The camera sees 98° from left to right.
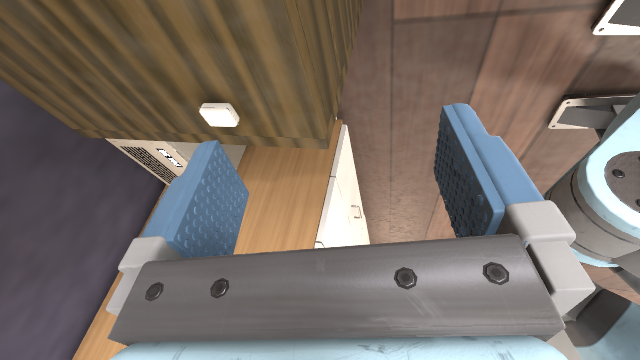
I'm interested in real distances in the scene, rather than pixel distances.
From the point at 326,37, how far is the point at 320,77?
0.207 feet

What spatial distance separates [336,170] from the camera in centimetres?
87.0

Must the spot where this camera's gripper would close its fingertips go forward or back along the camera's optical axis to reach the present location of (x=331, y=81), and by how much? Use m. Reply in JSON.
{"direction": "forward", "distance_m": 0.310}

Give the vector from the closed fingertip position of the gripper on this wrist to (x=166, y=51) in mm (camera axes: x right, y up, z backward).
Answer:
(-196, 149, -218)

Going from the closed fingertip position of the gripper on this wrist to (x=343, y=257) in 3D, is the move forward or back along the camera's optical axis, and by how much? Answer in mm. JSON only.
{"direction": "back", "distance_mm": 65}

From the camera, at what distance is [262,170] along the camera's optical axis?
0.929 m

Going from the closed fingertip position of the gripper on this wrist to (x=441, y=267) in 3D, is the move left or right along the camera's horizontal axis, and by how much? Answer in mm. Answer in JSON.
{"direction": "right", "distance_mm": 21}

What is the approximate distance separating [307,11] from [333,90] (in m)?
0.148

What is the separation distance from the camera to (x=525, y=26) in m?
0.650

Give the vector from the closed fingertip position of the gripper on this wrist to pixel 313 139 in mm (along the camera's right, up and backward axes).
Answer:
(-15, 53, -313)

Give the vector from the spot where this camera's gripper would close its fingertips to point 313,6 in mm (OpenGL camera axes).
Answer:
(-13, 199, -207)

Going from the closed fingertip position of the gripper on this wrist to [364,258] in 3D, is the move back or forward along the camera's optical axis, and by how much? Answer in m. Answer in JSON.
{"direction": "back", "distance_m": 0.066}

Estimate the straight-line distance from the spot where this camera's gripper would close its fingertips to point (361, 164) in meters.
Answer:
1.187

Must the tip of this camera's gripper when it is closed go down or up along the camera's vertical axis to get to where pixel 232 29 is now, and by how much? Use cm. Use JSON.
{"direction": "up", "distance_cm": 15.1}

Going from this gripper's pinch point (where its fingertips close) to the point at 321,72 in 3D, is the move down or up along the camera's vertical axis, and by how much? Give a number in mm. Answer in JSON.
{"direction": "up", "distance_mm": 138}

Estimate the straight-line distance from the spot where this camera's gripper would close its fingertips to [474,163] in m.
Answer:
0.062

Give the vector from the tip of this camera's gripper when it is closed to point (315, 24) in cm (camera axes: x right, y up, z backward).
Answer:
(-1.0, 18.3, -21.9)

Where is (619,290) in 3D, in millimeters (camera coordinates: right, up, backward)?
(2163, -798, -2019)

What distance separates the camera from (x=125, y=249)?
873mm

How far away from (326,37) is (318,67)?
0.191 ft
